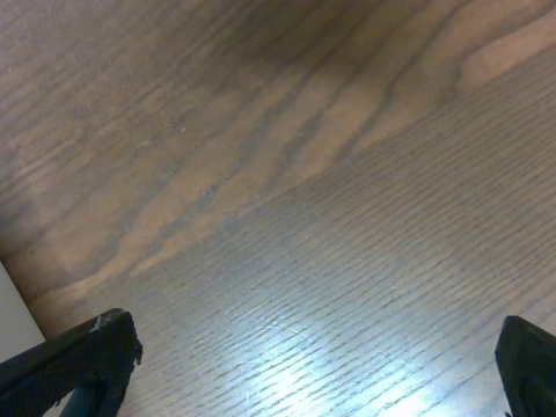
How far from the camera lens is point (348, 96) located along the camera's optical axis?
21.0cm

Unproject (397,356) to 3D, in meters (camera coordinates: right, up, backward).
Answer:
(0.073, -0.089, -0.221)

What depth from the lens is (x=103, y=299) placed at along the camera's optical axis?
0.797 feet

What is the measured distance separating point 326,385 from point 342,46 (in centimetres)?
20.1

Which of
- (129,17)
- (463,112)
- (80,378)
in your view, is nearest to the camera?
(80,378)

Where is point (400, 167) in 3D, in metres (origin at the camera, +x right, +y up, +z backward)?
(0.070, 0.024, -0.210)

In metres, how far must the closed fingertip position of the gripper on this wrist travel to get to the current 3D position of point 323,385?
0.15

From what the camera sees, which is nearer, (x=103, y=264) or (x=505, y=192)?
(x=505, y=192)

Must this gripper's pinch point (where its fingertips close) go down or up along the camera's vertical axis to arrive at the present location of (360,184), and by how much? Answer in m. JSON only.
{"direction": "up", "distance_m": 0.048}

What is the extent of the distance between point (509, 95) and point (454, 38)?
0.04m

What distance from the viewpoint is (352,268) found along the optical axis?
0.720ft

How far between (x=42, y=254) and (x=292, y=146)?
16.9cm

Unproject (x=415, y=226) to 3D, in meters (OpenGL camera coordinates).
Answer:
(0.080, -0.010, -0.212)

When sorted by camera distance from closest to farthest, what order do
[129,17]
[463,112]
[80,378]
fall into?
[80,378], [463,112], [129,17]

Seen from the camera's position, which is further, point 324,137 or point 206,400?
point 206,400

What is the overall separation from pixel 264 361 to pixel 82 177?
157mm

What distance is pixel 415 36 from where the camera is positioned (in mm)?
201

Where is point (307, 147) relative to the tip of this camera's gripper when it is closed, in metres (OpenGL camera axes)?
(0.009, 0.069, -0.121)

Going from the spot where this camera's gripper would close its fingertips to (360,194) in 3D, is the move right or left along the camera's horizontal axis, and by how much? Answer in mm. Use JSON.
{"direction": "right", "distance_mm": 40}

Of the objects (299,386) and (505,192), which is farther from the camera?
(299,386)

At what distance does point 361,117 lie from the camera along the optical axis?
0.21 m

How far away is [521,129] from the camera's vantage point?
7.78 inches

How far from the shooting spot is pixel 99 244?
240 mm

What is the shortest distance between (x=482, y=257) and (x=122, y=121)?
22.6 centimetres

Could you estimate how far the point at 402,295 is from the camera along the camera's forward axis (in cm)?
21.7

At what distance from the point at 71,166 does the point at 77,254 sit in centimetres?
5.4

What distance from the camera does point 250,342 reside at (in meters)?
0.23
